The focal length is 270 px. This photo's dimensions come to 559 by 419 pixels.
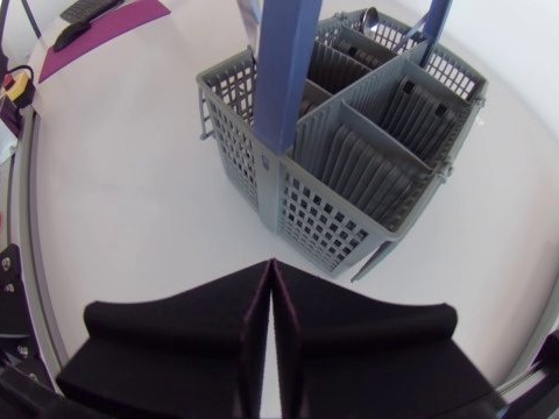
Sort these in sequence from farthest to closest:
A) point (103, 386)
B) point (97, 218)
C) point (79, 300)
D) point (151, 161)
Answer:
point (151, 161)
point (97, 218)
point (79, 300)
point (103, 386)

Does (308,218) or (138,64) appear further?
(138,64)

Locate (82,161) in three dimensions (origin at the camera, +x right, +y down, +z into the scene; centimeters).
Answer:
(-24.8, -5.8, 26.1)

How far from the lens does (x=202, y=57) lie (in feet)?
1.140

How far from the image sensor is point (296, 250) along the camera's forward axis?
0.226 metres

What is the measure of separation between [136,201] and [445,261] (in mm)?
315

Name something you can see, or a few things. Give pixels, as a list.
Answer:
- basket (349, 157)

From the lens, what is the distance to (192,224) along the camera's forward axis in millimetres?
234

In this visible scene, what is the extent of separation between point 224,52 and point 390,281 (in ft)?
1.253

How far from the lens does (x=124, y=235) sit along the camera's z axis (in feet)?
0.740

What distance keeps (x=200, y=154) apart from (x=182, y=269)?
122 millimetres

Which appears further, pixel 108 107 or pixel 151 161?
pixel 108 107

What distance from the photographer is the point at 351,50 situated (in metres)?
0.225

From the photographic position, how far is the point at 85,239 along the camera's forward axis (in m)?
0.221

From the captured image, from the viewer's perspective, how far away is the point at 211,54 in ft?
1.152

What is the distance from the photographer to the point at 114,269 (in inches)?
8.30

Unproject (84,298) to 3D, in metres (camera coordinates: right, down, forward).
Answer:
(-0.187, 0.089, 0.195)

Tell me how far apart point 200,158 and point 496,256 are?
1.149ft
